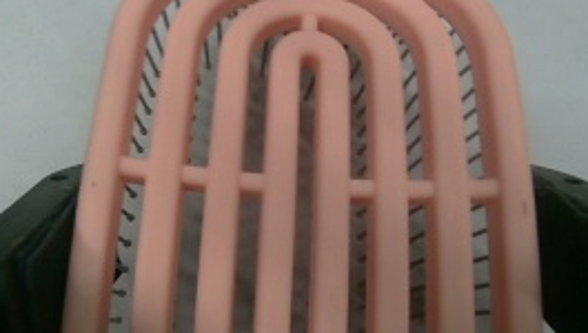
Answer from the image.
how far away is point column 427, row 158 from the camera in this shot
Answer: Somewhere near 78 mm.
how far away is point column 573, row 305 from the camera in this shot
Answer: Somewhere near 75 mm.
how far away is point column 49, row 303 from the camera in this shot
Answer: Somewhere near 67 mm.
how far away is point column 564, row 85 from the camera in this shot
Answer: Somewhere near 128 mm.
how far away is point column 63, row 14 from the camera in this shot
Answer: Somewhere near 129 mm.
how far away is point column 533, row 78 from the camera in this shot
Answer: Somewhere near 128 mm.
